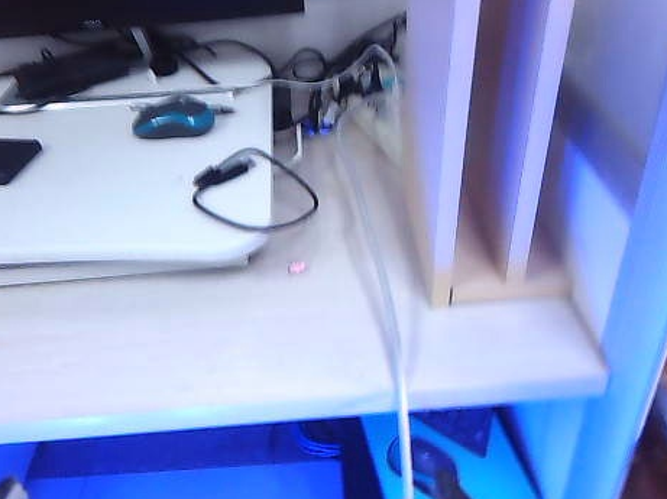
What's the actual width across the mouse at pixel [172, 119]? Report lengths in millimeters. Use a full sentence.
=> The mouse at pixel [172, 119] is approximately 49 millimeters in width.
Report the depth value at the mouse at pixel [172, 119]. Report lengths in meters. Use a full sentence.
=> Looking through the camera, the mouse at pixel [172, 119] is about 0.750 meters away.
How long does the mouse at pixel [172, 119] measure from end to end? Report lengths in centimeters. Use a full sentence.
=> A ruler laid along the mouse at pixel [172, 119] would read about 8.9 centimeters.
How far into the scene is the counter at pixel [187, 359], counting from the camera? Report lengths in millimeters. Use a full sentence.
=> The counter at pixel [187, 359] sits 552 millimeters from the camera.
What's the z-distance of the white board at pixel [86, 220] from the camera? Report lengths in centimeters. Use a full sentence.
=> Looking through the camera, the white board at pixel [86, 220] is about 63.5 centimeters away.
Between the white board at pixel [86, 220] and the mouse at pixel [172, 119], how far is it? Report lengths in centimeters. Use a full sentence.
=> The distance from the mouse at pixel [172, 119] to the white board at pixel [86, 220] is 17.5 centimeters.
